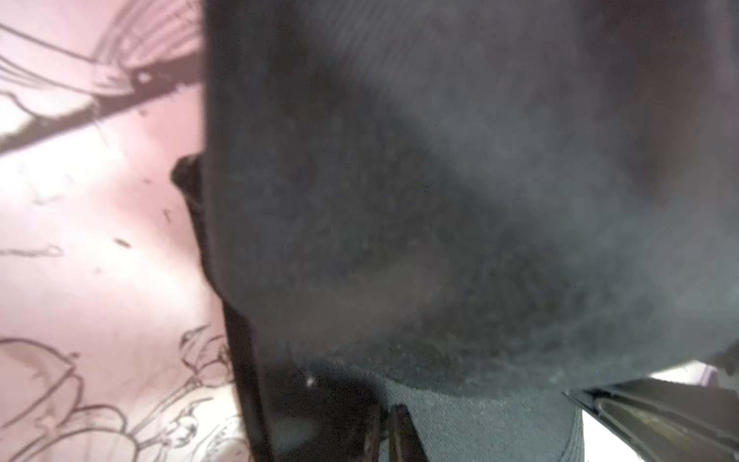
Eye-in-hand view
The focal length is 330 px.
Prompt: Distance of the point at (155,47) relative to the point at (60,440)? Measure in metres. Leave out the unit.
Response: 0.09

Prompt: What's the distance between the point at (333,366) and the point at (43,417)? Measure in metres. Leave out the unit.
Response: 0.06

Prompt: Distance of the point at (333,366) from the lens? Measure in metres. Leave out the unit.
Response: 0.10

